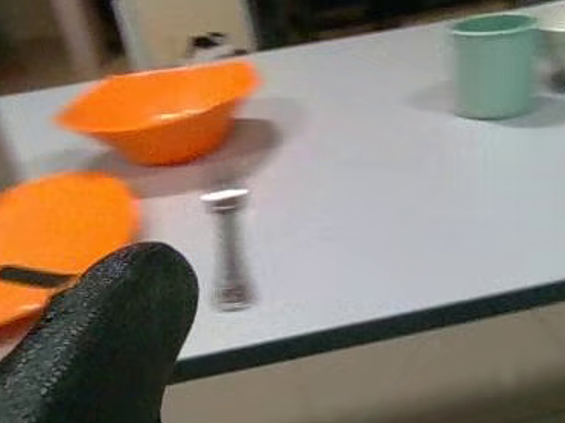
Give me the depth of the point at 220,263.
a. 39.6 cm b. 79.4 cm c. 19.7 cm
a.
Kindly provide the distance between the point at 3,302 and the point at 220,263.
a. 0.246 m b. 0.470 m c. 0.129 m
c.
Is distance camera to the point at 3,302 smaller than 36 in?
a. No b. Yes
b.
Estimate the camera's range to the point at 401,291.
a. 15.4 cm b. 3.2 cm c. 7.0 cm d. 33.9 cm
d.
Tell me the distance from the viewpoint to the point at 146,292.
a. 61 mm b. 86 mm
b.
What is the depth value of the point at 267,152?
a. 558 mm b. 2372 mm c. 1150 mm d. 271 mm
a.
